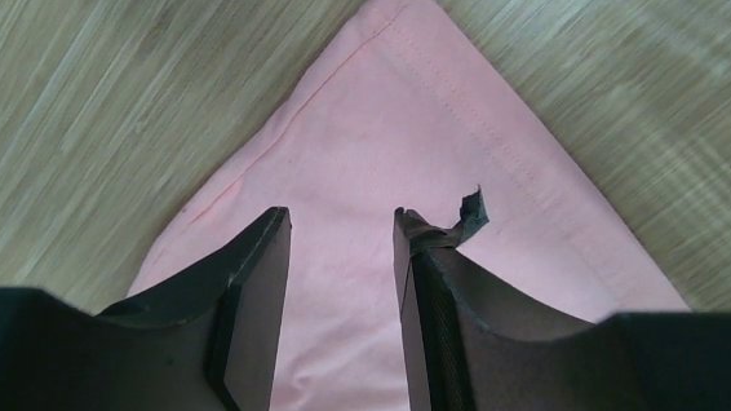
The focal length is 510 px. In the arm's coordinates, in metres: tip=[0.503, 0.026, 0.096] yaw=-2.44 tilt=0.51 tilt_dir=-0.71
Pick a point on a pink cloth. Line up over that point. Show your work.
Pink cloth: at (403, 118)
Spot straight below the gripper: (358, 139)
Error right in the image ≈ 0.019 m
Error up in the image ≈ 0.010 m
Image right, in the arm's axes = (cos(yaw), sin(yaw)) = (cos(-2.44), sin(-2.44)) = (-0.764, -0.645)
Image up, in the arm's axes = (-sin(yaw), cos(yaw)) = (0.645, -0.764)
Move = error right × image right + error up × image up = 0.019 × (-0.764, -0.645) + 0.010 × (0.645, -0.764) = (-0.008, -0.020) m
New position = tip + move = (0.503, 0.026) + (-0.008, -0.020) = (0.495, 0.006) m
Distance to move = √((-0.008)² + (-0.020)²) = 0.022 m
Lined up before the move (within 0.02 m)? 0.022 ≥ 0.02, so no
